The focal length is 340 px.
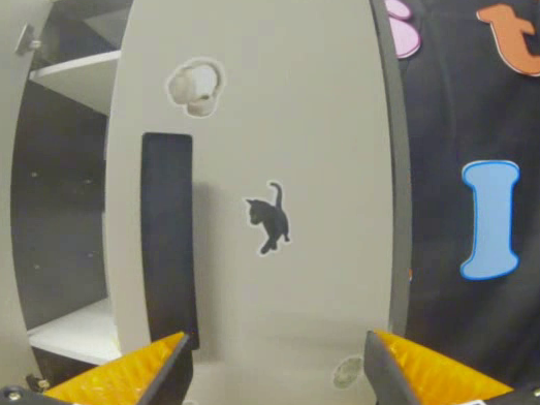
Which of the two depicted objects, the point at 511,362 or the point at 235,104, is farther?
the point at 511,362

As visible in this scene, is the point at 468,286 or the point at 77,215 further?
the point at 468,286

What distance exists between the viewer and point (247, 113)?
0.257 m

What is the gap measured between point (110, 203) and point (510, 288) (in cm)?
85.6

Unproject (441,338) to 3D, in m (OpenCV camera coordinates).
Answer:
(0.419, 0.380, 0.671)

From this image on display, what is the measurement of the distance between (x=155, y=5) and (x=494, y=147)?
758 millimetres

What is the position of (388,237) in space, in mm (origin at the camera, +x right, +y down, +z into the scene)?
(109, 36, 289)

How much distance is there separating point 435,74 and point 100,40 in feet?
2.512

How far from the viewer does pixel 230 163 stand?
25.3 cm

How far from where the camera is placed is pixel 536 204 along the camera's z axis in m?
0.619

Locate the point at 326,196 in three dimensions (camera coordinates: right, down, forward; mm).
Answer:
(48, -5, 274)

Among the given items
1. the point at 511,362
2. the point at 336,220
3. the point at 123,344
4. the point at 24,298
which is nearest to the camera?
the point at 123,344

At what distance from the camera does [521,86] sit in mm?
624

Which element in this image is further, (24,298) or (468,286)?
(468,286)

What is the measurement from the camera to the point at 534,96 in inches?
24.21

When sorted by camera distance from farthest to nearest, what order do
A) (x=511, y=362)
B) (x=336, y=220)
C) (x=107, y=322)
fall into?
1. (x=511, y=362)
2. (x=107, y=322)
3. (x=336, y=220)

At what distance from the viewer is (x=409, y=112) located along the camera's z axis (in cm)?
69.0

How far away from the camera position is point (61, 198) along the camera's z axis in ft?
1.641

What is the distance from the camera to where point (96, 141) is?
61.1 cm

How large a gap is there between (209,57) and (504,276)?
0.807m

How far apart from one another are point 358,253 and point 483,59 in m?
0.763

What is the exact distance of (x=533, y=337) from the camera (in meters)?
0.623

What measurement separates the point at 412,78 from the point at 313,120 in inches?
22.70
